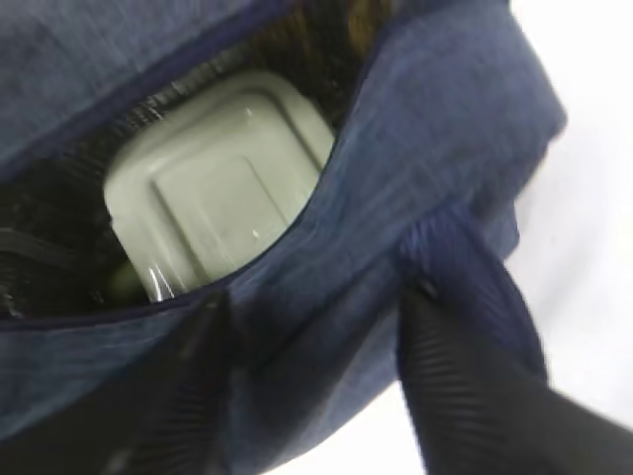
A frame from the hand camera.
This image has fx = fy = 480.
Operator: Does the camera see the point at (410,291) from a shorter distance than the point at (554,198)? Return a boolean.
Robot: True
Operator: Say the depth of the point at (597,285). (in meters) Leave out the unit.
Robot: 0.269
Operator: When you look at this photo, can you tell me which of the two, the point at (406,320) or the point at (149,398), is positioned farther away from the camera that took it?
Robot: point at (406,320)
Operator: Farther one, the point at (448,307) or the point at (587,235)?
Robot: point at (587,235)
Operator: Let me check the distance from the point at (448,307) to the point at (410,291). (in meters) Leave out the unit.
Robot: 0.010
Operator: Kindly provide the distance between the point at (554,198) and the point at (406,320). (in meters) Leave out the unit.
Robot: 0.211
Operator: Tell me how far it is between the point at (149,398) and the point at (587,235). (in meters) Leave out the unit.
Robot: 0.269
